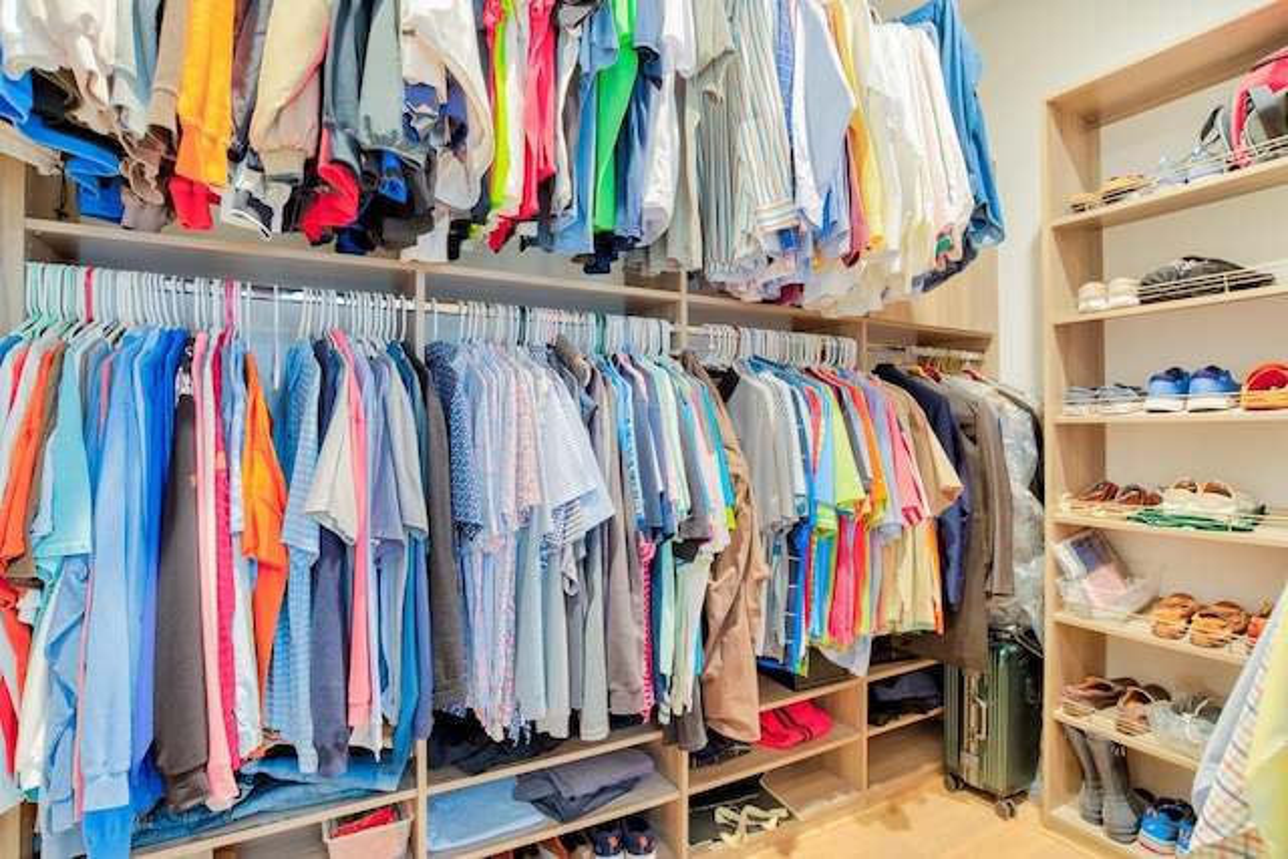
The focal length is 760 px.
**Question:** Order the spot at pixel <216, 562> and the hard-shell suitcase @ <995, 721> by distance to the camera: which is closest?
1: the hard-shell suitcase @ <995, 721>
2: the spot at pixel <216, 562>
**Answer:** 2

**Question:** Can you tell how far the rubber boot @ <1115, 789> is from the camera?
1: 7.7 feet
2: 16.3 feet
**Answer:** 1

**Question:** I want to know how far the spot at pixel <395, 640> is from the camera.
1: 10.5 feet
2: 2.9 feet
3: 1.5 feet
4: 5.5 feet
**Answer:** 4

**Question:** From the camera's point of view, is the spot at pixel <820, 461> more than 4 feet away?
1: No
2: Yes
**Answer:** 2

**Question:** does the spot at pixel <1172, 280> sit further than 10 feet away from the lens
1: Yes
2: No
**Answer:** 2

**Question:** What's the distance between the rubber boot @ <1115, 789> and the hard-shell suitcase @ <995, 721>?
1: 1.9 feet
2: 1.2 feet
**Answer:** 2

